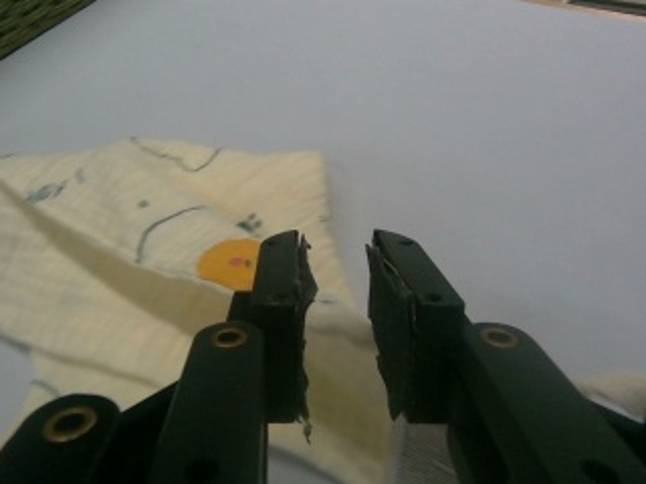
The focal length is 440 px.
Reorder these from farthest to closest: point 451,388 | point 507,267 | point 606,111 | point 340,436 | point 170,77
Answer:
point 170,77 → point 606,111 → point 507,267 → point 340,436 → point 451,388

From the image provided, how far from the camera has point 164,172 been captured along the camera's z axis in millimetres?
233

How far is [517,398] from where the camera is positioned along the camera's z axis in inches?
2.30

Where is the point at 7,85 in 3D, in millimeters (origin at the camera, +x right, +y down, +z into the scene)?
(-237, -118, 314)

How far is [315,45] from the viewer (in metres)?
0.299

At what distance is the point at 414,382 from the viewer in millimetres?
77

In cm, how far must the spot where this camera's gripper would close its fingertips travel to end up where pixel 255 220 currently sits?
10.6

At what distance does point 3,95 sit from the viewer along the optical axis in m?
0.308

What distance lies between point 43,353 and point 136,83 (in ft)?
0.636

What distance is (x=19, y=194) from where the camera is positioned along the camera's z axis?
9.04 inches

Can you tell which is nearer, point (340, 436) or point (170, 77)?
point (340, 436)

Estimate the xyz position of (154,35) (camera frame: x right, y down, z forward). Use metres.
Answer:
(-0.130, -0.160, 0.331)

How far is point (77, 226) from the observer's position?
0.213m

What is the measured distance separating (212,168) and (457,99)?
143 millimetres

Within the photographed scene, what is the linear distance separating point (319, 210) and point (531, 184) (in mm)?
102

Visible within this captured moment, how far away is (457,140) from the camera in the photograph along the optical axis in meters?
0.236

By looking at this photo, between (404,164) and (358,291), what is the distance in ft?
0.254

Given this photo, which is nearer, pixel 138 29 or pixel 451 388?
pixel 451 388

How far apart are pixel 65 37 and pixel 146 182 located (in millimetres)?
218

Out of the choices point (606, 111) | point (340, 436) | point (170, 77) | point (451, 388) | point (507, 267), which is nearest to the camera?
point (451, 388)

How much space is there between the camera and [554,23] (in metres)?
0.283

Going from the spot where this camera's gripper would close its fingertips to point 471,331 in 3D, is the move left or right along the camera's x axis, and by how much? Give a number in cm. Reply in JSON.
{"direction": "right", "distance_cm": 2.2}

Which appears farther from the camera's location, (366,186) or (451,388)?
(366,186)

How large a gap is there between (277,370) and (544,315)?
0.140 meters

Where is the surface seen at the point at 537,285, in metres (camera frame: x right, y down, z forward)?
(0.089, 0.018, 0.186)

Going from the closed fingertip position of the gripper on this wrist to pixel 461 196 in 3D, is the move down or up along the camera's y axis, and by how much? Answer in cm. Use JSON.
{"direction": "up", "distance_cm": 2.8}

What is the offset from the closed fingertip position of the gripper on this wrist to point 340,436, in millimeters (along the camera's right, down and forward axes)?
(4, 62, 42)
